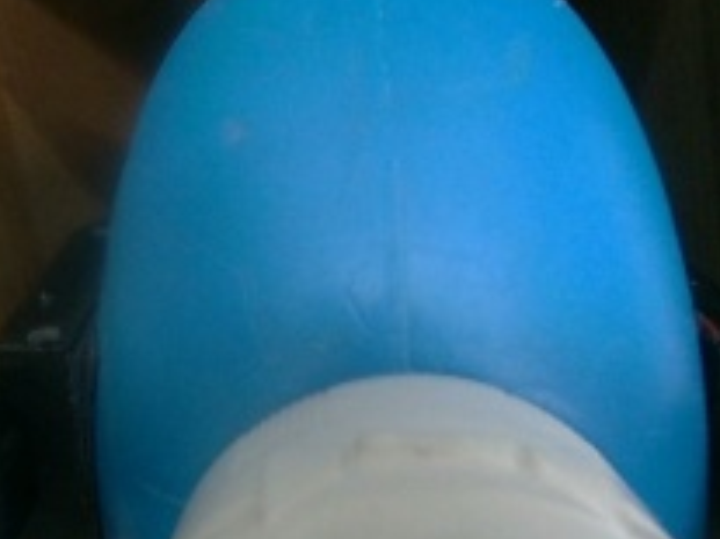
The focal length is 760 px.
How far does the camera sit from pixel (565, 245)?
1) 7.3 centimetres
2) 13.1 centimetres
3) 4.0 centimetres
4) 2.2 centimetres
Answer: 1)
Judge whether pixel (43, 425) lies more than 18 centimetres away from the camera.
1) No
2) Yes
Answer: 1)
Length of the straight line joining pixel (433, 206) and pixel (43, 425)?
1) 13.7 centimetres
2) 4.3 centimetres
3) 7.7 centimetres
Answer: 2)
